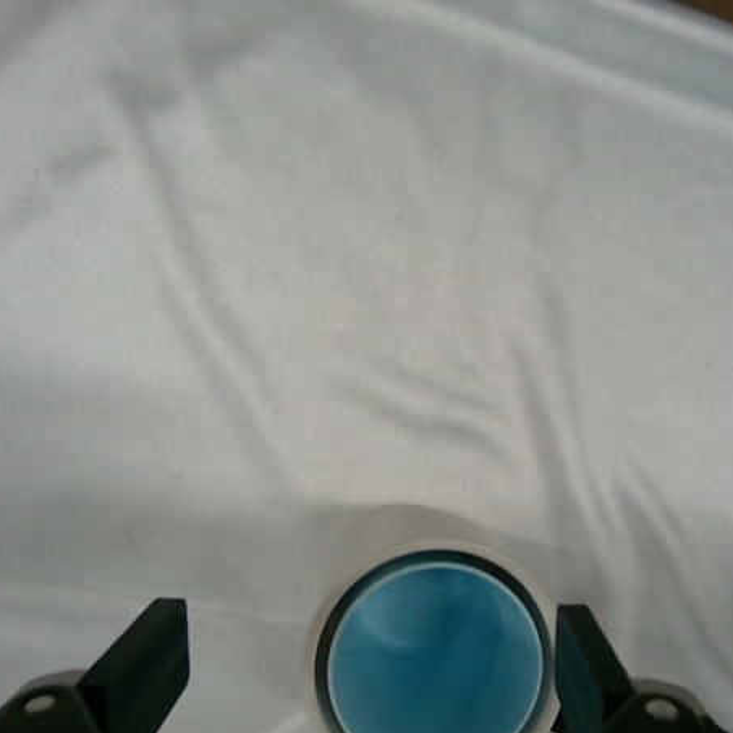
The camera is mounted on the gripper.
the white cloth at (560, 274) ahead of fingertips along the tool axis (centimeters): 15.7
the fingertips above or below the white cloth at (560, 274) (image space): below
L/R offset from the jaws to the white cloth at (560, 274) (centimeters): right 8.3
